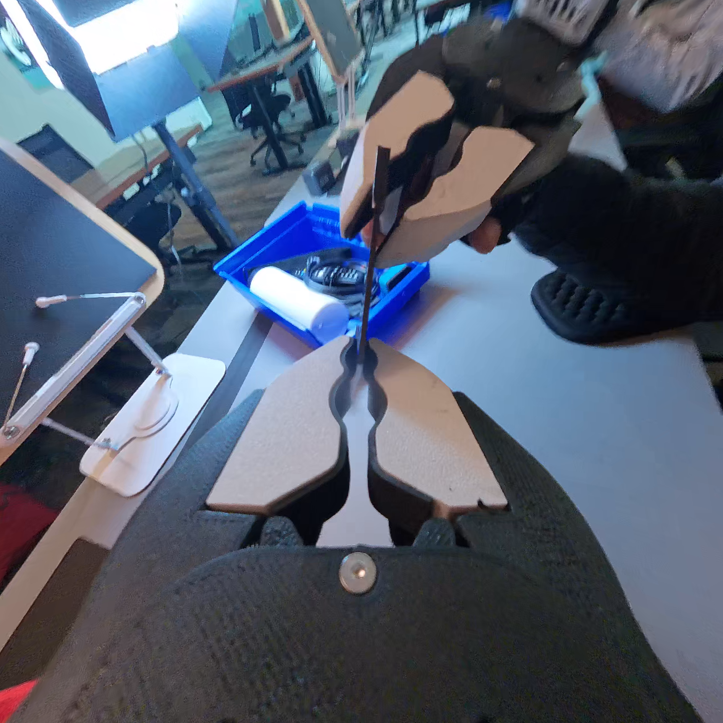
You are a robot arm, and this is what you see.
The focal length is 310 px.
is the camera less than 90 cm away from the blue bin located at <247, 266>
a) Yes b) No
a)
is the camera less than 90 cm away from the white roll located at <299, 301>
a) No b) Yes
b)
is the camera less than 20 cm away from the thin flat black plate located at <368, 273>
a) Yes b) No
a)
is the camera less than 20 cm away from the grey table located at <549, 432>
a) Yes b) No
b)
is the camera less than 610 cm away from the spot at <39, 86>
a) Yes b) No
a)
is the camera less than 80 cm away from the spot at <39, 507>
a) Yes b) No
b)
